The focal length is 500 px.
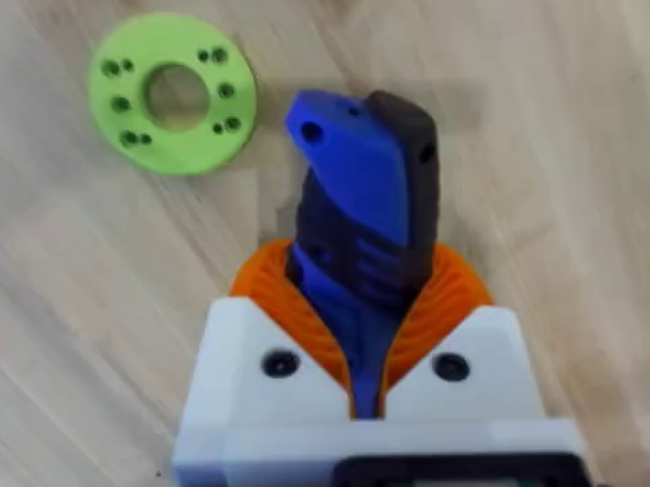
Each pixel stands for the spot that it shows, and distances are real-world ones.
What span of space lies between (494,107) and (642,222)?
0.464 feet

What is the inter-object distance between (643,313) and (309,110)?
339 mm

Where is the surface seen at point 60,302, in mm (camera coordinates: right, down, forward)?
(-163, 36, 316)

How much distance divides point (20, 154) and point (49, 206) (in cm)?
3.2

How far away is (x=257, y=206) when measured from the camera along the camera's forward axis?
31.1 centimetres

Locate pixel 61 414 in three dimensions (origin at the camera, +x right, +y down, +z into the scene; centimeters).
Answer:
(-17.4, 11.3, 33.9)

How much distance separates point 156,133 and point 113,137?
0.074 feet

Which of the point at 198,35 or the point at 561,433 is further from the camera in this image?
the point at 198,35

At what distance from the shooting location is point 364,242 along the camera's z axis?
0.163 m

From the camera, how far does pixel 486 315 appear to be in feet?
0.509

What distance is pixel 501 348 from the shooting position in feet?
0.466

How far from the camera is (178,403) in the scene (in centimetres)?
34.5

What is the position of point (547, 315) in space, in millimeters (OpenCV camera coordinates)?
(162, 53, 354)

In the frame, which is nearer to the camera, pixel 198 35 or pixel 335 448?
pixel 335 448

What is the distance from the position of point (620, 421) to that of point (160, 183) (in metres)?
0.391

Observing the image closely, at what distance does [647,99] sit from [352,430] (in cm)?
32.4

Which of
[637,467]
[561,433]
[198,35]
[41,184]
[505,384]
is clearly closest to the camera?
[561,433]

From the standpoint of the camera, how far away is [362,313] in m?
0.173

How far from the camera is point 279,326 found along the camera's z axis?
0.501 ft

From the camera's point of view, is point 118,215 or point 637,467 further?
point 637,467

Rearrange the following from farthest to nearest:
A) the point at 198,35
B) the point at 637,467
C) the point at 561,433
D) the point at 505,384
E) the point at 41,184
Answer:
the point at 637,467
the point at 41,184
the point at 198,35
the point at 505,384
the point at 561,433

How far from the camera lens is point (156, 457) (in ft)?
1.168

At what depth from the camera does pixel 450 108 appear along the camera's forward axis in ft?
1.004
